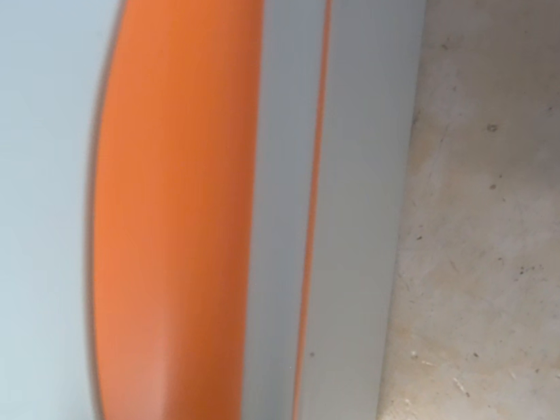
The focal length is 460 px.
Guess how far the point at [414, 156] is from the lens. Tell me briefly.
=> Somewhere near 20.9cm.
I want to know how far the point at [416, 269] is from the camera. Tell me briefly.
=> Estimated at 21.0cm.
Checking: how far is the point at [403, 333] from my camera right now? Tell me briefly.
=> 21.3cm, roughly.
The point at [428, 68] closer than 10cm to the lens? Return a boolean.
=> false
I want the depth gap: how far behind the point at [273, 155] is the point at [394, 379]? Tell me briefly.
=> It's 13.7cm deeper.
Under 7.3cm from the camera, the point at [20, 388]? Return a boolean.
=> false
